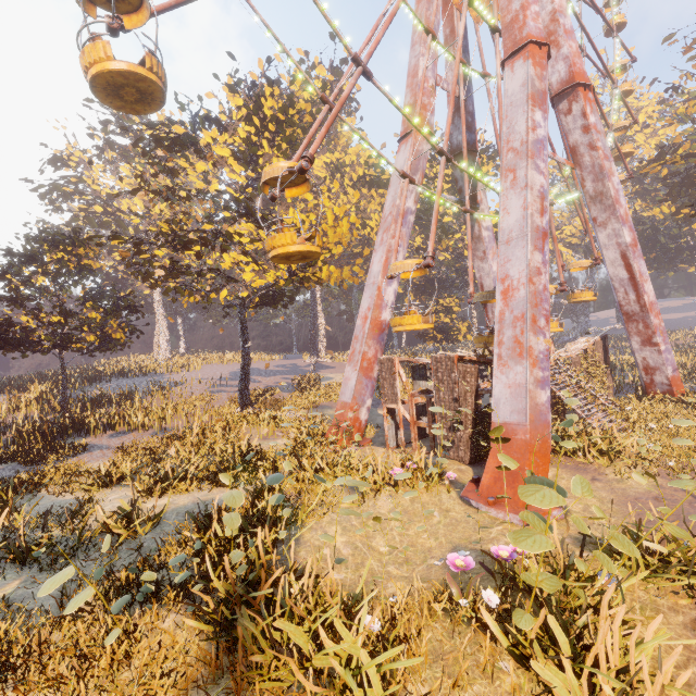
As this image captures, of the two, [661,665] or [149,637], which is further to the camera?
[149,637]

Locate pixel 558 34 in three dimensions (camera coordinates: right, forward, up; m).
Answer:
(9.51, 15.73, 14.19)

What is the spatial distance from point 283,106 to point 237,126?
267 cm

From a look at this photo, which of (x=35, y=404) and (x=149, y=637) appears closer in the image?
(x=149, y=637)

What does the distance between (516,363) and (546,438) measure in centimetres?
219

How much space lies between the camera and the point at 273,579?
18.9ft

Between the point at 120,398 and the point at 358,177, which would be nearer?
the point at 120,398

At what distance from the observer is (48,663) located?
211 inches

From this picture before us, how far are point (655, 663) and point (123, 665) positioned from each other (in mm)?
7679

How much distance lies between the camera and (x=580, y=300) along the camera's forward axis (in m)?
22.4

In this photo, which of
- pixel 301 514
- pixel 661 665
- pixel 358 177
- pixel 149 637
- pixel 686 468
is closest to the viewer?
pixel 661 665

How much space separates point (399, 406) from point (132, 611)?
10.3 m

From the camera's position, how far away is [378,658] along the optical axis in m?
3.66

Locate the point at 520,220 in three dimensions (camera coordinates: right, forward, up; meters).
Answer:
(5.62, 11.35, 4.17)

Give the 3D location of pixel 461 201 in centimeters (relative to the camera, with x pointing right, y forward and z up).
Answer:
(655, 2006, 843)

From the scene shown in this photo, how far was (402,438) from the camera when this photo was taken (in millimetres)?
14328

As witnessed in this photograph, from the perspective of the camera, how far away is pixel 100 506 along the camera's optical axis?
9750 mm

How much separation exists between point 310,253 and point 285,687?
9.37 metres

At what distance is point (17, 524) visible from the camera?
9938mm

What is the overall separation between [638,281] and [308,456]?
57.7ft

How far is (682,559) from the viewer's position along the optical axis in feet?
19.2

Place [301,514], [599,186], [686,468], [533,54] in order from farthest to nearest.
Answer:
1. [599,186]
2. [533,54]
3. [686,468]
4. [301,514]

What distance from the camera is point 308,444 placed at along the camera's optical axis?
1575 centimetres
